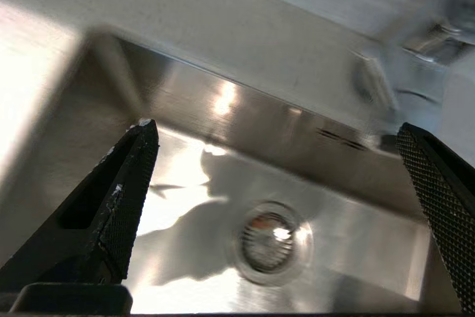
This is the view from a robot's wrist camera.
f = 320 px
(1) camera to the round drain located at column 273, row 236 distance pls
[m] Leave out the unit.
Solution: 0.473
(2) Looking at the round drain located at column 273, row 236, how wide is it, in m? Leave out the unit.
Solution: 0.115
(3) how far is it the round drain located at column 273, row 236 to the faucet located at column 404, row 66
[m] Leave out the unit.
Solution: 0.325
